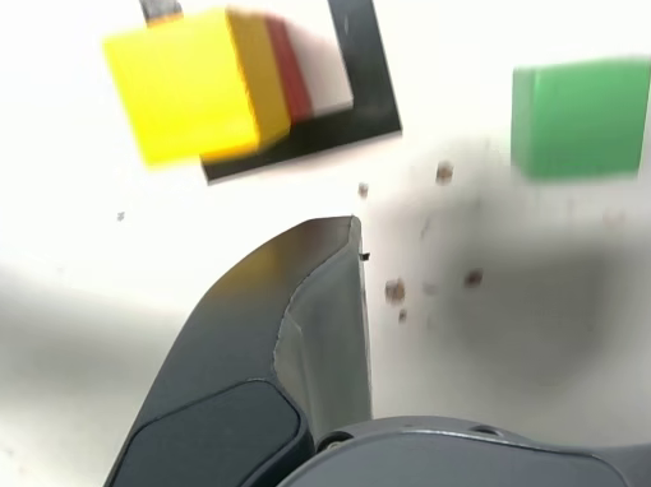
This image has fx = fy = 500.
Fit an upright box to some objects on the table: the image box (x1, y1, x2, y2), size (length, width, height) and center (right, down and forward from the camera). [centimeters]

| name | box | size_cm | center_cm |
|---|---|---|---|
| green block | [511, 57, 651, 180] | [4.0, 4.0, 4.4] | [9.5, -5.1, 19.2] |

